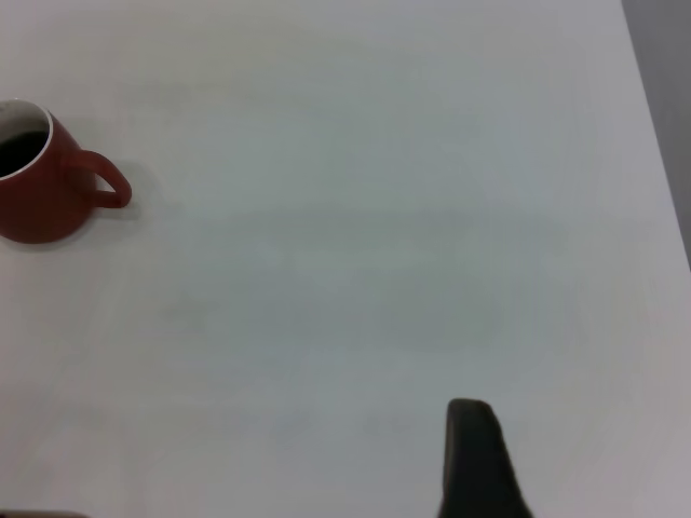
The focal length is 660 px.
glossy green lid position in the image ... not in this picture
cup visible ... yes
